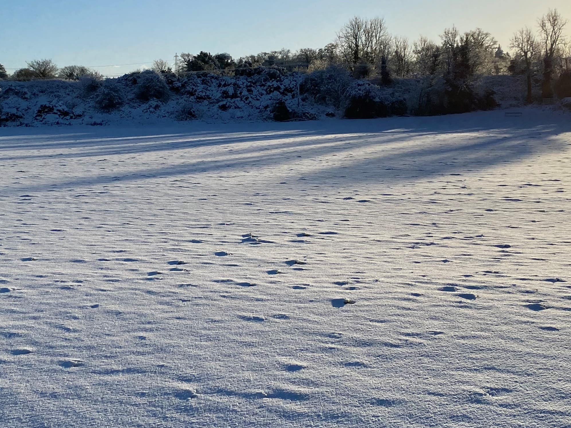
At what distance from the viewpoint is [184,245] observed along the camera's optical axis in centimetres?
646

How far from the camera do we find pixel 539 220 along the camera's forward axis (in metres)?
8.07

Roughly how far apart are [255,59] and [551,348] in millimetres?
61921

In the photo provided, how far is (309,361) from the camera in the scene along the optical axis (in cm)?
342

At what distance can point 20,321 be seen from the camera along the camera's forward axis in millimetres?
4055

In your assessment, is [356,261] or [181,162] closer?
[356,261]

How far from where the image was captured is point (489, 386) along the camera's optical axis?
123 inches

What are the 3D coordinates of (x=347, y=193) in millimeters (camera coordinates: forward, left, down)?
(10567, -1001, -342)

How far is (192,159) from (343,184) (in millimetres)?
5962

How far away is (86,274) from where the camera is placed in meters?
5.23

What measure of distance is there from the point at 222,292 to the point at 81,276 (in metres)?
1.28

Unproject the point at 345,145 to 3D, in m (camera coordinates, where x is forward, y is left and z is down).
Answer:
(20.37, -1.84, -2.14)

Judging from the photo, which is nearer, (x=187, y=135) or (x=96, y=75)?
(x=187, y=135)

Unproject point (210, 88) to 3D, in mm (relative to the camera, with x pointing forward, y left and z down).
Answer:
(42265, 4952, -8272)

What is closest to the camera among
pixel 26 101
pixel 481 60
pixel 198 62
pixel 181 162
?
pixel 181 162

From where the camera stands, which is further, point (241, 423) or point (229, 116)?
point (229, 116)

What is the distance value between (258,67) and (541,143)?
92.3 feet

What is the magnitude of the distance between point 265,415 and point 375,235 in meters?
4.43

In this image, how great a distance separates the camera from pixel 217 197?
33.1 ft

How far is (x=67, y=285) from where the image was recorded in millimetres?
4901

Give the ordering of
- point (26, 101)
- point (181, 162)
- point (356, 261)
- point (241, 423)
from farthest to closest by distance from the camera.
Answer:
1. point (26, 101)
2. point (181, 162)
3. point (356, 261)
4. point (241, 423)

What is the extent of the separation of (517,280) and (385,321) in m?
1.53

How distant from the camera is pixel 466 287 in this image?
15.9 ft
